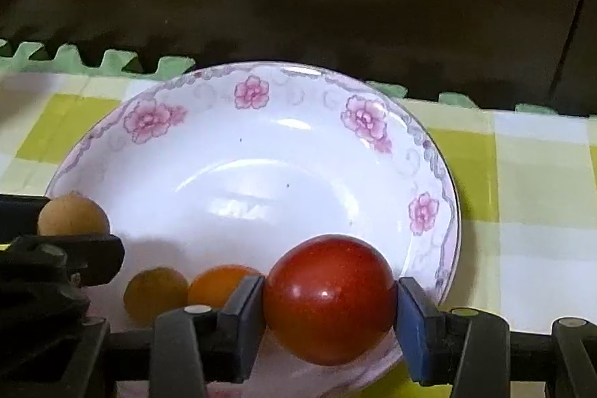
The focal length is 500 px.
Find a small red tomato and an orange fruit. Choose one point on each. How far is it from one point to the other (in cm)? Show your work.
Small red tomato: at (331, 291), depth ≈ 12.4 cm
Orange fruit: at (213, 285), depth ≈ 17.4 cm
Difference in the image plane ≈ 4.3 cm
Depth difference = 17.4 − 12.4 = 5.0 cm
Total distance = √(difference in the image plane² + depth difference²) = √(4.3² + 5.0²) = 6.6 cm
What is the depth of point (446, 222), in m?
0.193
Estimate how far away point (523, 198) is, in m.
0.237
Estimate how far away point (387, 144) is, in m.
0.234
